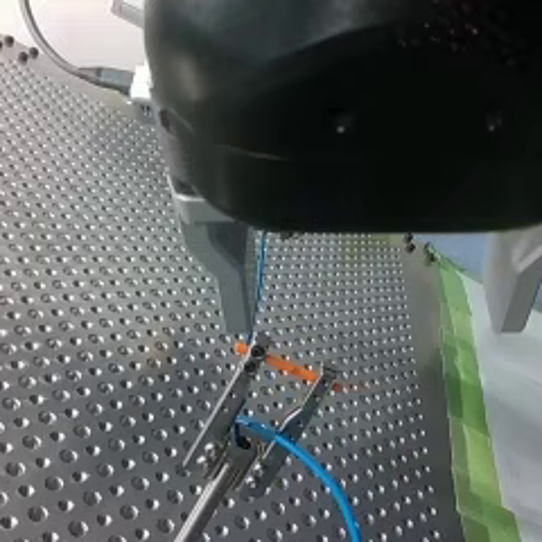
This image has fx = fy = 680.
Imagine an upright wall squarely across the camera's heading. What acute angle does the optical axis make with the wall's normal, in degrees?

27°.

